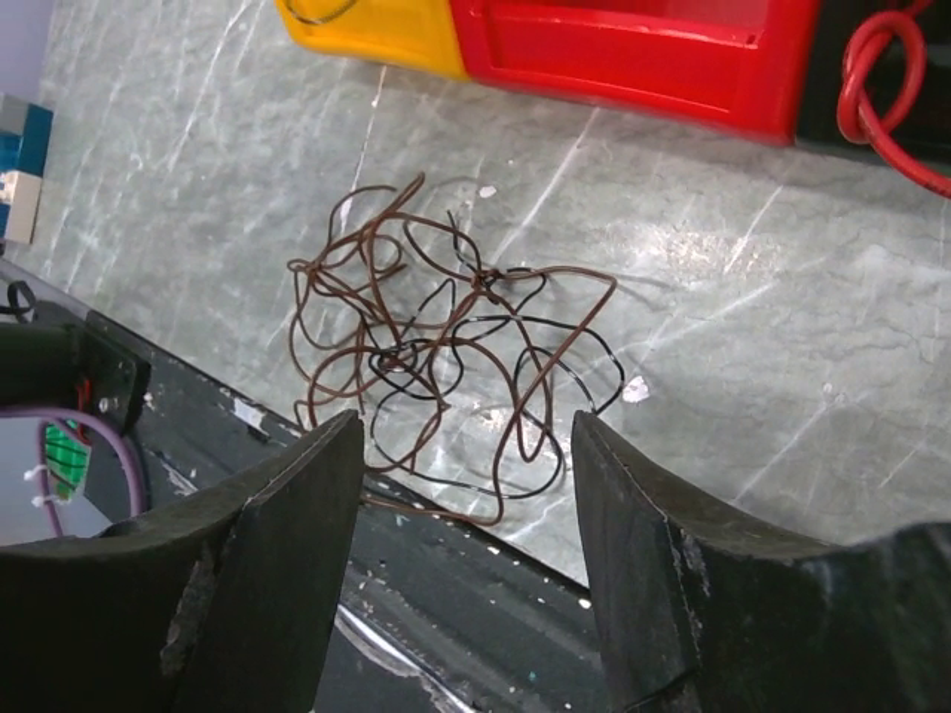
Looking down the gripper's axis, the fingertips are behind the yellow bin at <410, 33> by 0.16 metres.
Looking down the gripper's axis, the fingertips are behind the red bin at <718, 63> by 0.08 metres.
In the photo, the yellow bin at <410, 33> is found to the left of the gripper.
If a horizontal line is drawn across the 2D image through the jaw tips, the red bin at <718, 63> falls above it.
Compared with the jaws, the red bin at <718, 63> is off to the right.
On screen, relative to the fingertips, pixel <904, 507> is lower.
